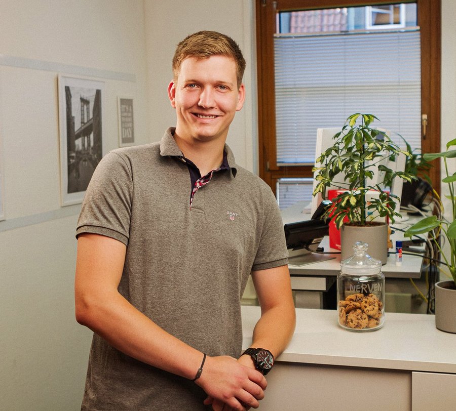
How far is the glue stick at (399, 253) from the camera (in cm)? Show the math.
Opposite edges: (398, 240), (398, 263)
Actual span ≈ 9.0 cm
Span in pixels = 263 − 240 = 23 px
Focal length ≈ 570 px
Depth = focal length × actual span ÷ span in pixels = 570 × 9.0 ÷ 23 = 223.0 cm
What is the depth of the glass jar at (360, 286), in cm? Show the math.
Opposite edges: (360, 241), (360, 331)
Actual span ≈ 25.2 cm
Span in pixels = 331 − 241 = 90 px
Depth = focal length × actual span ÷ span in pixels = 570 × 25.2 ÷ 90 = 159.6 cm
